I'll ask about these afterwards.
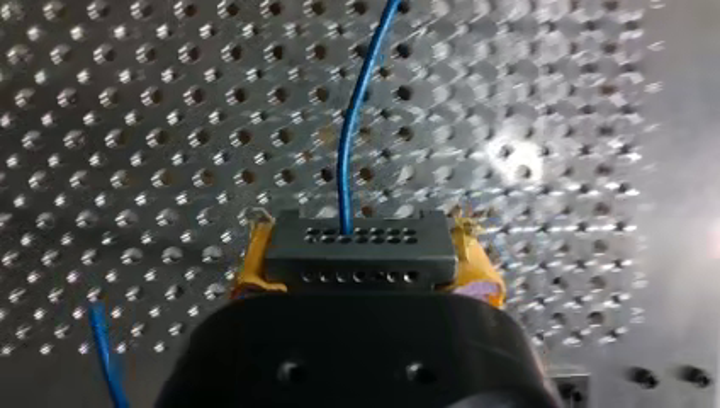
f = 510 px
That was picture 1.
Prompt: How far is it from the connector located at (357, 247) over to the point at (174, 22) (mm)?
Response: 177 millimetres

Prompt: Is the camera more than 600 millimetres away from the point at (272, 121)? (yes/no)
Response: no

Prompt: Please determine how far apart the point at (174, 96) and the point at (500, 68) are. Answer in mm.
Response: 159 millimetres

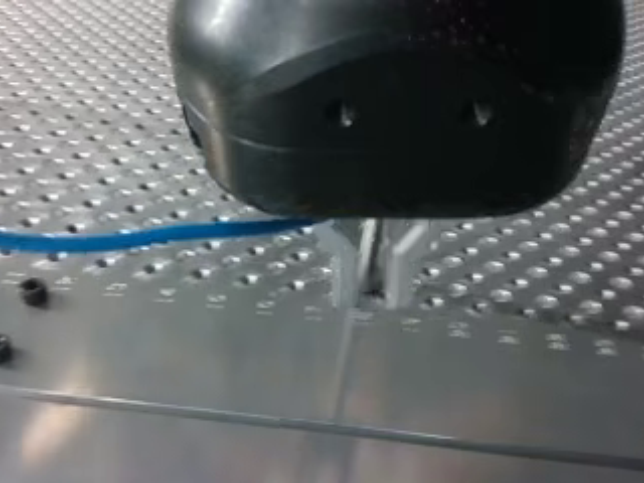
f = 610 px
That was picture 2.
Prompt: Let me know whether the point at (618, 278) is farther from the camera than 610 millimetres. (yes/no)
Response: no

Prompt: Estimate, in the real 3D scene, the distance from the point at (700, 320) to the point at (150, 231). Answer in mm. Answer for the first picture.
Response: 294 millimetres

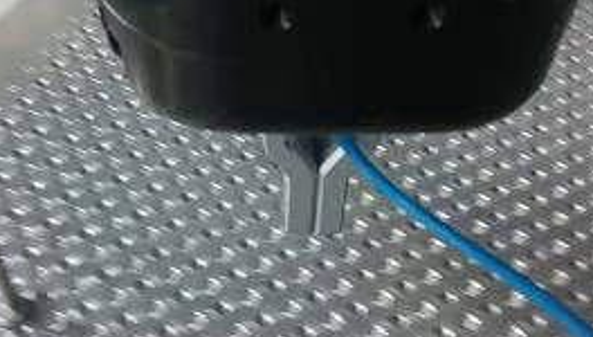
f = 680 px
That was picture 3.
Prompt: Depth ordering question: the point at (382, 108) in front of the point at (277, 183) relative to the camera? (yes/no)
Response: yes

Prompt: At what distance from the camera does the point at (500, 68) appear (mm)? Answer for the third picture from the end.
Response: 249 millimetres

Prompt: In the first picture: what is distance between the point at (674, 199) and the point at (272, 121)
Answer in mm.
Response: 209 millimetres

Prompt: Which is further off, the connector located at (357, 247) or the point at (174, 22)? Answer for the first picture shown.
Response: the point at (174, 22)

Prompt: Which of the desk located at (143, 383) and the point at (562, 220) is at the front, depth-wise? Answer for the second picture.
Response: the desk located at (143, 383)

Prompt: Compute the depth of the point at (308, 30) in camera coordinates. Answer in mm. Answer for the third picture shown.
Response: 80 millimetres

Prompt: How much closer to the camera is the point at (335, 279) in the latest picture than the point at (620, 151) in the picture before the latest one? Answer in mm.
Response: 61 millimetres

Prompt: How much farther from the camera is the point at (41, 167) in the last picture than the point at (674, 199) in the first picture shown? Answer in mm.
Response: 110 millimetres

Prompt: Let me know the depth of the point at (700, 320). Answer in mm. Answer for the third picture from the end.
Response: 275 millimetres

